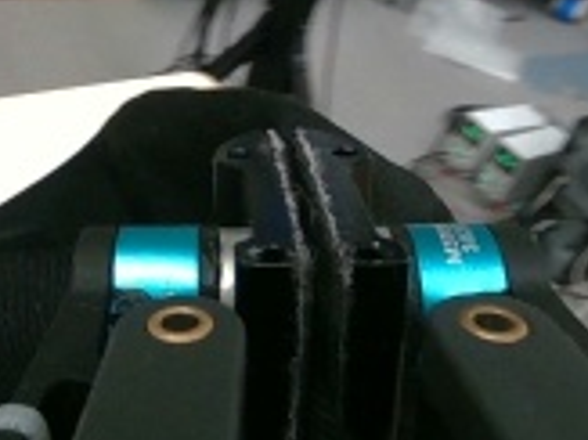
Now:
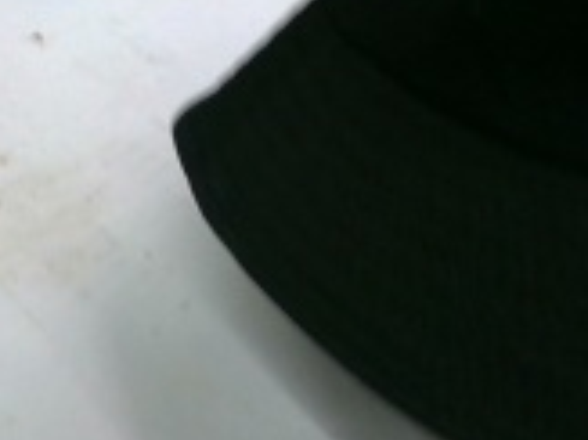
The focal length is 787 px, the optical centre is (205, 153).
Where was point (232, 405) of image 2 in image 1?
out of view
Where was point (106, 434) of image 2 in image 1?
out of view
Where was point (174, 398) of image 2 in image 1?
out of view
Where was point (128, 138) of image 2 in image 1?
out of view
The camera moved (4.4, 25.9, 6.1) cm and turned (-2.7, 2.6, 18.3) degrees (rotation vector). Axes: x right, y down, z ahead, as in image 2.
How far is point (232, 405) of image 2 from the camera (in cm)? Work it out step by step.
In image 1: out of view, so can't triangulate
Depth ≈ 28.9 cm
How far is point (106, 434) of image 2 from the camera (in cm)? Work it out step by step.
In image 1: out of view, so can't triangulate
Depth ≈ 28.1 cm
